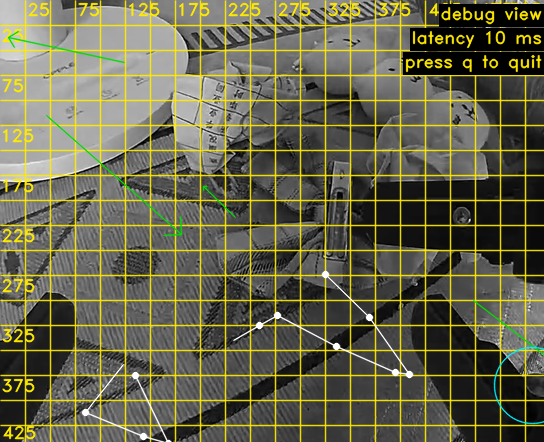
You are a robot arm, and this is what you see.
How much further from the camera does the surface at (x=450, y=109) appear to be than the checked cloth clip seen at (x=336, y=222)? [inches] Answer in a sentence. In this image, the surface at (x=450, y=109) is behind the checked cloth clip seen at (x=336, y=222) by roughly 1.3 in.
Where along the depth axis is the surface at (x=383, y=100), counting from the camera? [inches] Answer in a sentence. The z-distance from the camera to the surface at (x=383, y=100) is 7.9 in.
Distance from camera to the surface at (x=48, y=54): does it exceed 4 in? yes
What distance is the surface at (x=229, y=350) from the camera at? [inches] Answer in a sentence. The range from the camera to the surface at (x=229, y=350) is 5.5 in.
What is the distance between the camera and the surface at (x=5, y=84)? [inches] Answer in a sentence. The surface at (x=5, y=84) lies at roughly 7.3 in from the camera.
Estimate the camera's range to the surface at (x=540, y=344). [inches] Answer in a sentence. The surface at (x=540, y=344) lies at roughly 6.0 in from the camera.
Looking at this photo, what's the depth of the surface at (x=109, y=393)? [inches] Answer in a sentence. Measured from the camera, the surface at (x=109, y=393) is 4.9 in away.
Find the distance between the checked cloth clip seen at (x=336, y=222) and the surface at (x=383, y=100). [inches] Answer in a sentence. Taking depth into account, the checked cloth clip seen at (x=336, y=222) and the surface at (x=383, y=100) are 3.2 in apart.
